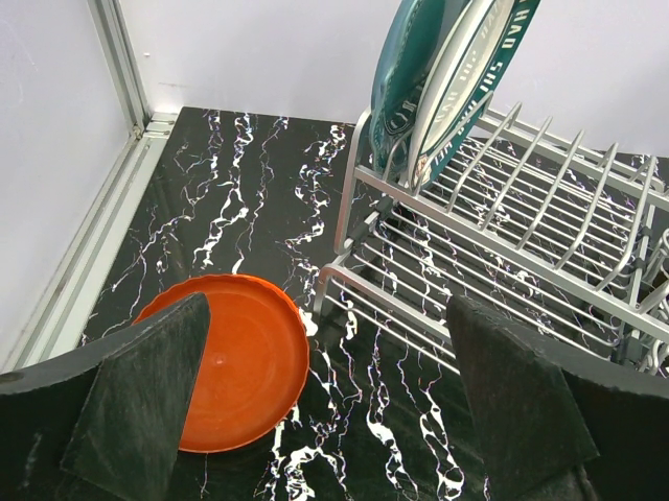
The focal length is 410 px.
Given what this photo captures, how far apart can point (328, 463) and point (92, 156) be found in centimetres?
52.2

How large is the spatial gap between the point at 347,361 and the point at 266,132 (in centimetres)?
42.5

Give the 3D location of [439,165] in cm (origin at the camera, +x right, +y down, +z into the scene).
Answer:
(9.8, -8.5, 38.7)

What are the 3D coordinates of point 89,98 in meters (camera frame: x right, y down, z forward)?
(-0.343, -0.217, 0.560)

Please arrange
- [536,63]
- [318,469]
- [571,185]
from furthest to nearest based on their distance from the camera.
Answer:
[571,185]
[536,63]
[318,469]

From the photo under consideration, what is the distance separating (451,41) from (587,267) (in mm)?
461

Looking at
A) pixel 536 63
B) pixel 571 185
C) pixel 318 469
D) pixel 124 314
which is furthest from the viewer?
pixel 571 185

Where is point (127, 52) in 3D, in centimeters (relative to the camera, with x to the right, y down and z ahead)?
(-31.9, -30.8, 61.5)

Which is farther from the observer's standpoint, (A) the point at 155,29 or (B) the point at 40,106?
(A) the point at 155,29

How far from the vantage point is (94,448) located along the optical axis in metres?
0.077

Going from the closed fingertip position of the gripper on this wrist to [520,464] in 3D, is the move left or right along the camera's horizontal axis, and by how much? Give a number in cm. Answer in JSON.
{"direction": "right", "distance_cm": 4.5}

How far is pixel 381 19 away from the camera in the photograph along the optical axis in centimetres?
59.1

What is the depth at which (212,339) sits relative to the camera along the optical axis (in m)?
0.417

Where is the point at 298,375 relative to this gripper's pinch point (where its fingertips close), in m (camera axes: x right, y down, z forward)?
(-0.036, 0.101, 0.256)

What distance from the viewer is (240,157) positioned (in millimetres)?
638

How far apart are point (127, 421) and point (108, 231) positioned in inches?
20.30

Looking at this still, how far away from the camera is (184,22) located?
1.951 ft

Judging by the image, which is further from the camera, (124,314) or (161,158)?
(161,158)

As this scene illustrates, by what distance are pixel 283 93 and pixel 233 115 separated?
0.319ft

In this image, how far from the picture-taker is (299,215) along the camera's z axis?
22.60 inches

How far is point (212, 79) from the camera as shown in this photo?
2.187 ft

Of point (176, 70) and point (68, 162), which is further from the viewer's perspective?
point (176, 70)

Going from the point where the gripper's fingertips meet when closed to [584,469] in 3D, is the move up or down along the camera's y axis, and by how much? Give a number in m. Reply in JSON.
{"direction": "down", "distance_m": 0.019}

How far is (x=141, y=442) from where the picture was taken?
0.096m

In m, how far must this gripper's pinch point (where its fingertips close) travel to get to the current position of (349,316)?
0.336

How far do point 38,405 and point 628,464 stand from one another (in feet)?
0.301

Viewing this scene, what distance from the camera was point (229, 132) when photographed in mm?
675
